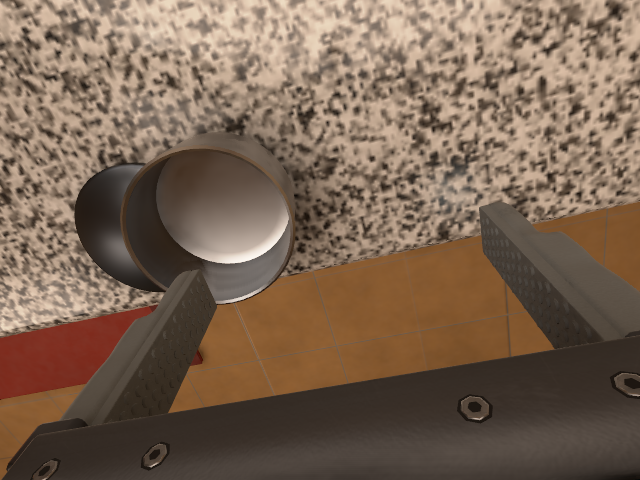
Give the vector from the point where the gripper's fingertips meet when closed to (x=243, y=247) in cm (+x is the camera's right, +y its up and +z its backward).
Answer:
(-7.4, 0.2, -18.1)

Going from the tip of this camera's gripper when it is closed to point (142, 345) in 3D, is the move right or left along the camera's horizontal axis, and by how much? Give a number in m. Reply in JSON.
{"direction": "left", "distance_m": 0.061}

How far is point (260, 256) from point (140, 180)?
119 millimetres

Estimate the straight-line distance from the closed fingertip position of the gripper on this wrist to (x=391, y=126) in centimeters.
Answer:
17.8

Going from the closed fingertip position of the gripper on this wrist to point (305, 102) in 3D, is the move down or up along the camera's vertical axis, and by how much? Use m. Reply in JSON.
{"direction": "up", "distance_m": 0.112}

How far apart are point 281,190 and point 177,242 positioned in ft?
0.42

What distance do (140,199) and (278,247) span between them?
0.357ft

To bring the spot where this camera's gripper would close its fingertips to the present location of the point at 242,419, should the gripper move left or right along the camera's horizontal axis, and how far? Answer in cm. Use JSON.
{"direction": "left", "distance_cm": 2.0}

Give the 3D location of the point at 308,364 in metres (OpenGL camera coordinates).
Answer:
(-0.043, -0.467, -1.426)

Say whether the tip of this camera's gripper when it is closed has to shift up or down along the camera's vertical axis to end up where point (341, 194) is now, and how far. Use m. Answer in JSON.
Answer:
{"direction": "up", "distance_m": 0.046}

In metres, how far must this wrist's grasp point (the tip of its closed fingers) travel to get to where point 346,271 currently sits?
1.10

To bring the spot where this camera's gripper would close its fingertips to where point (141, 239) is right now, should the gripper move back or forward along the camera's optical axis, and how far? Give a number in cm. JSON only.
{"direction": "forward", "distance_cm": 12.2}

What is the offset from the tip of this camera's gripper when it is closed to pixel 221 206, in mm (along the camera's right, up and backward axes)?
(-89, 36, -165)

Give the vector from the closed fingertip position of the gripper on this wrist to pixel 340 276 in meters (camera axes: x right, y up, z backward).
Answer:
(0.060, -0.112, -1.100)

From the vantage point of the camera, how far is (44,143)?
30.9cm

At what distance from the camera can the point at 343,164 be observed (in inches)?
12.14

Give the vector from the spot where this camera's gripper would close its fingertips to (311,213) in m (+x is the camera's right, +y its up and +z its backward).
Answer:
(-0.014, 0.031, -0.176)

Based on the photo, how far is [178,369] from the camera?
0.13m

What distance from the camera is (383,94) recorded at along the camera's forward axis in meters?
0.28

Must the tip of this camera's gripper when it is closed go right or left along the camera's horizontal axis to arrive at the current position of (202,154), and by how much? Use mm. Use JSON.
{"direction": "left", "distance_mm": 100}
